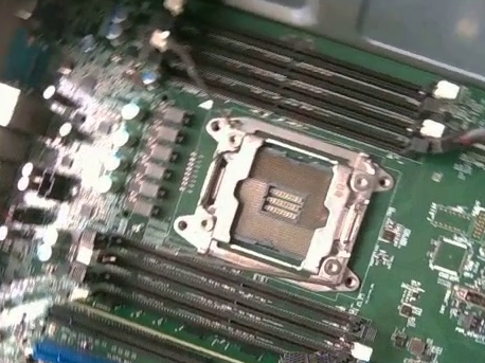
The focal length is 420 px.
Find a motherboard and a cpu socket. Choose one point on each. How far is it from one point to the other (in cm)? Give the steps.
Motherboard: pixel (229, 203), depth ≈ 21.9 cm
Cpu socket: pixel (286, 197), depth ≈ 22.2 cm
Offset in the image plane ≈ 3.0 cm
Depth offset = 22.2 - 21.9 = 0.3 cm
Distance = √(offset in the image plane² + depth offset²) = √(3.0² + 0.3²) = 3.0 cm
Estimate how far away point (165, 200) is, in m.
0.227
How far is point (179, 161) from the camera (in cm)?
22.6
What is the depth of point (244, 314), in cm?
22.3
